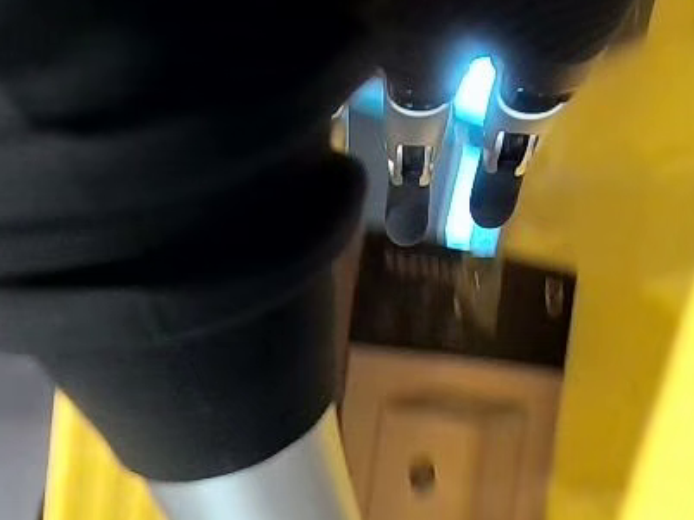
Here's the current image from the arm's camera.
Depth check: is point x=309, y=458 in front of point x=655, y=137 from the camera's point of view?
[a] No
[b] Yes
b

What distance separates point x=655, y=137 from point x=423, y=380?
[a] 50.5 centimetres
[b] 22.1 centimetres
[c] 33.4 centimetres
c

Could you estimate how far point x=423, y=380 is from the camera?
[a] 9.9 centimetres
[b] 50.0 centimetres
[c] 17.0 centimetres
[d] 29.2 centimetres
b

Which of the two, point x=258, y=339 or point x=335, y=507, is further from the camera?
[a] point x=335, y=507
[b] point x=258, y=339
a

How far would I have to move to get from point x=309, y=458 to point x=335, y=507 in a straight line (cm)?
1.4 centimetres

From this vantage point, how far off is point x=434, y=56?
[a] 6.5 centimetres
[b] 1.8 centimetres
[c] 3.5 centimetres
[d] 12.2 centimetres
a

